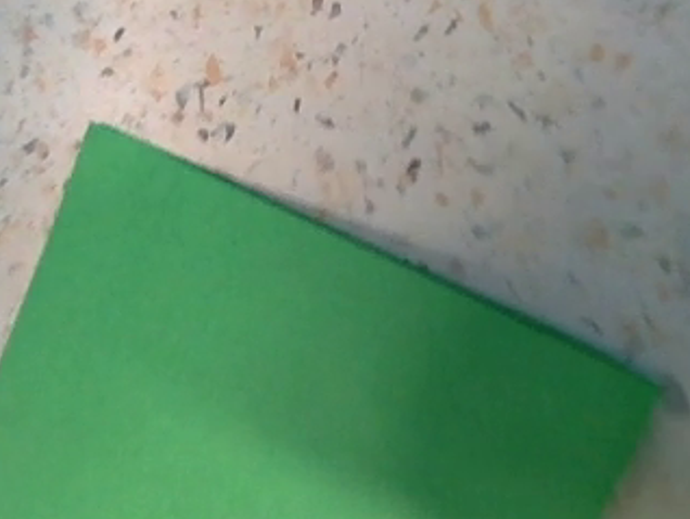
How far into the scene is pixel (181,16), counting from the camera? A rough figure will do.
13 cm

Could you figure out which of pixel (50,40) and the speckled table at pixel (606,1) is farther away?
Pixel (50,40)

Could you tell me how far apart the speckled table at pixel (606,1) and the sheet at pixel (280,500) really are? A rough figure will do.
8 cm

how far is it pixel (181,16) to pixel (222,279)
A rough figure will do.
4 cm

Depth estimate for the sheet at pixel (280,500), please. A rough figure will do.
13 cm

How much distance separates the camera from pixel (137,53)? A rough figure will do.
14 cm

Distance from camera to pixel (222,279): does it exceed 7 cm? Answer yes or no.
Yes

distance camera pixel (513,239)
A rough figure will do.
11 cm

